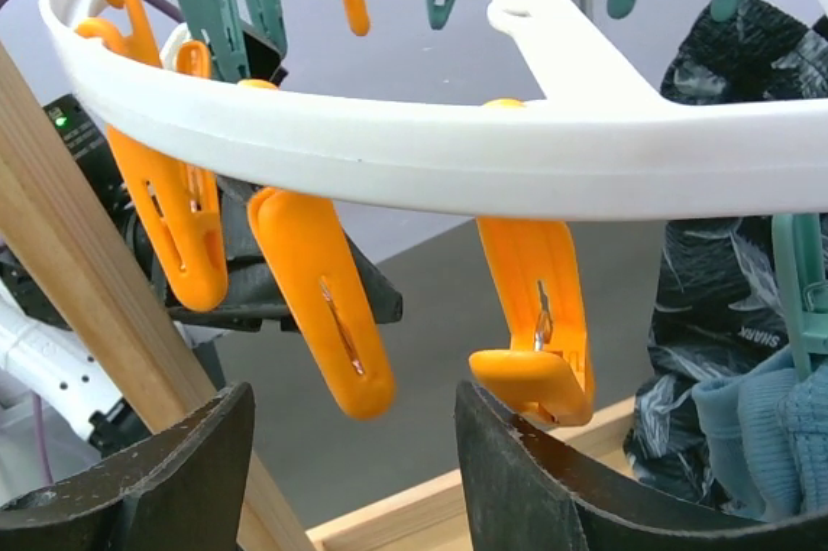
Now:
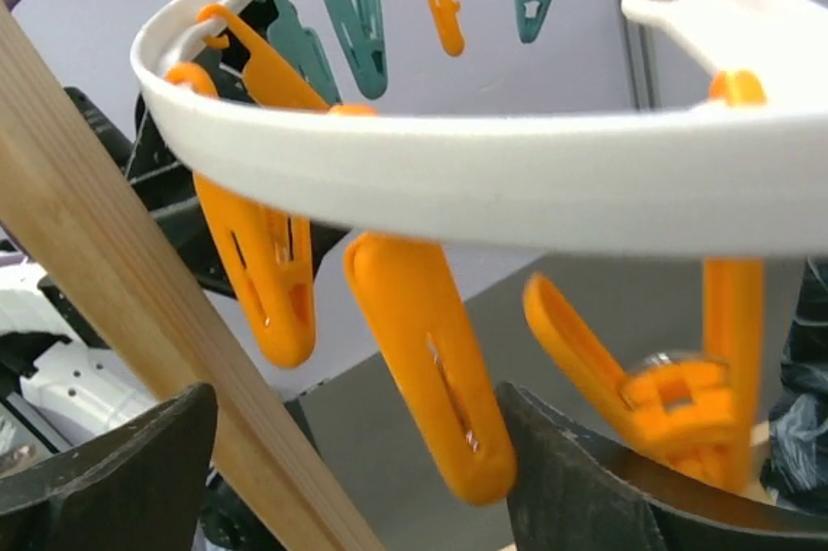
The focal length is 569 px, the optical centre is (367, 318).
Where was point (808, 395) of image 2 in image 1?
[670, 375]
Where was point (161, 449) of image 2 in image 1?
on the gripper
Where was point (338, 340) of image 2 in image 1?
hidden
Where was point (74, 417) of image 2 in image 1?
out of view
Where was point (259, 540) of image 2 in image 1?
hidden
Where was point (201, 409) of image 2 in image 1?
on the gripper
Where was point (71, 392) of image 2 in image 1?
out of view
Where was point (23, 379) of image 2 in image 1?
out of view
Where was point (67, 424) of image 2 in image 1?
out of view
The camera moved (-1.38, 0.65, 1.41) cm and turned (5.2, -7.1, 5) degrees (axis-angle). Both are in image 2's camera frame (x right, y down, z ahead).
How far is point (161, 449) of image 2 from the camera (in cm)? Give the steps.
Same point in image 1: it moves with the camera, so can't triangulate
Depth by eye ≈ 10.8 cm
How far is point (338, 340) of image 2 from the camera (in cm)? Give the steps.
Same point in image 1: hidden, so can't triangulate
Depth by eye ≈ 90.2 cm
